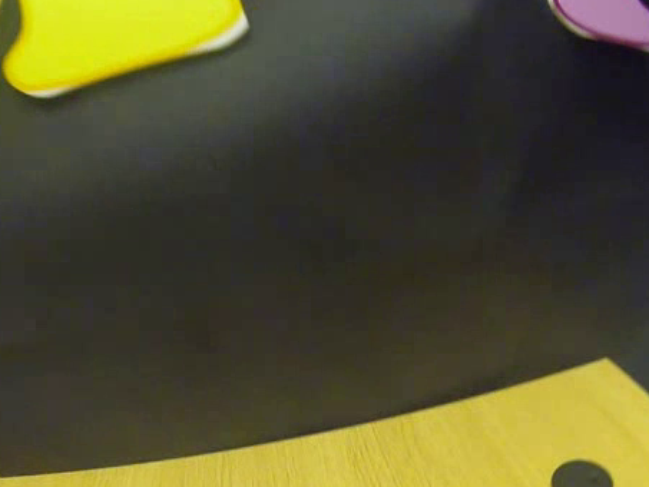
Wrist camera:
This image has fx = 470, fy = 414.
When the surface at (540, 406) and the surface at (7, 401) are compared by distance to the camera, the closer is the surface at (7, 401).
The z-distance from the camera to the surface at (398, 378) is 382 mm.
The surface at (294, 161) lies at roughly 291 mm from the camera.
From the camera's viewpoint, the closer of the surface at (568, 128) and the surface at (72, 63) is the surface at (72, 63).
The distance between the camera and the surface at (294, 165) comes out to 292 mm.
